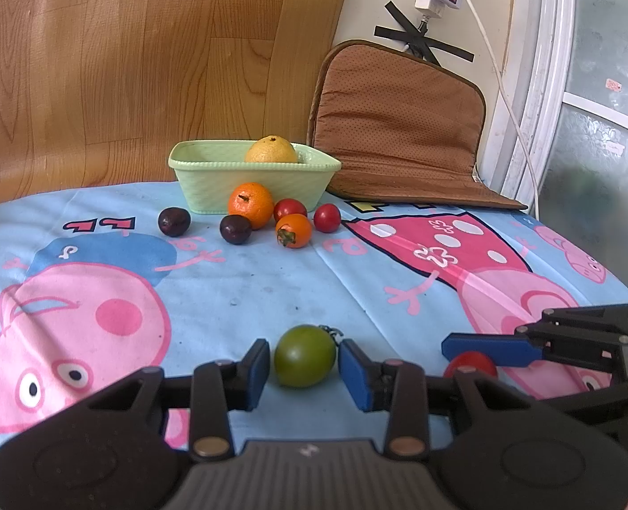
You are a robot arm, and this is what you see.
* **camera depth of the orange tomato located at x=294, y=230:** 10 in
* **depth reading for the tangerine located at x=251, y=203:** 11 in
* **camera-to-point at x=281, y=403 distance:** 6 in
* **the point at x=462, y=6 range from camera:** 17 in
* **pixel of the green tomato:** x=304, y=356
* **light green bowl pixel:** x=211, y=186
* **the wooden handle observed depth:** not found
